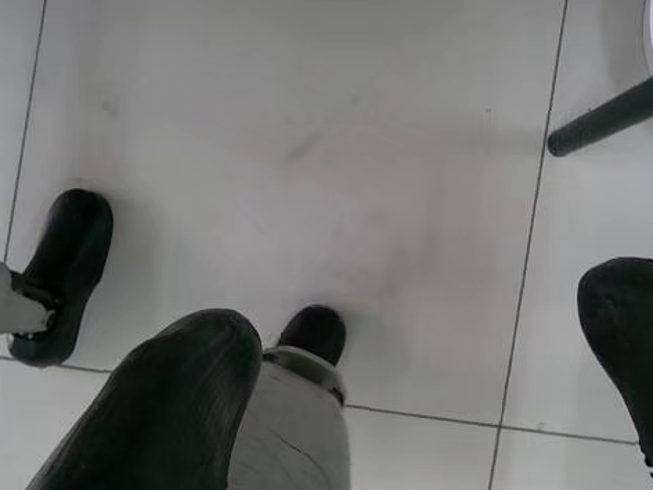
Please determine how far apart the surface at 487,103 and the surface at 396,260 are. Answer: 205 millimeters
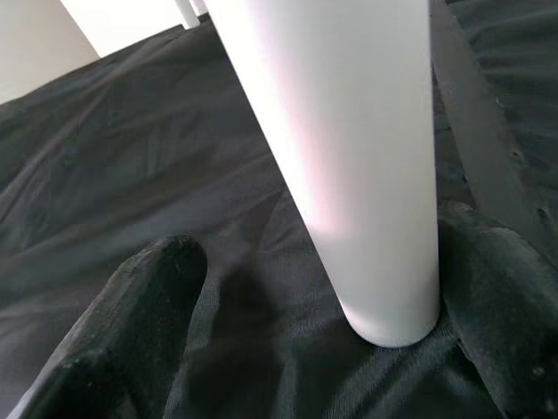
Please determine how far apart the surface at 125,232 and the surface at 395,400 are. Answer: 108 millimeters
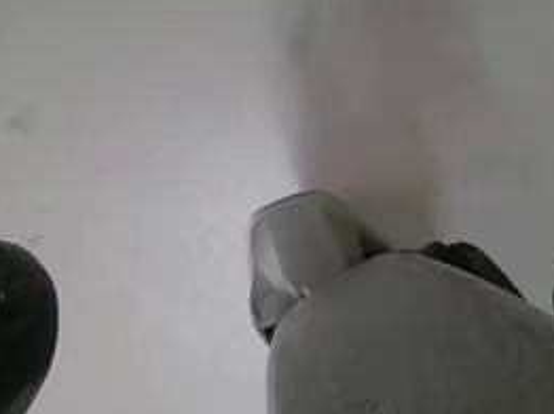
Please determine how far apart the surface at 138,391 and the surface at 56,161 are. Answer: 178 millimeters
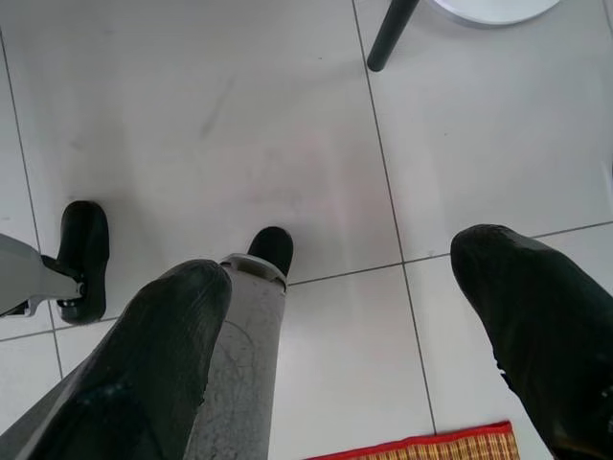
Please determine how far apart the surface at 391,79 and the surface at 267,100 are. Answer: 205 millimeters
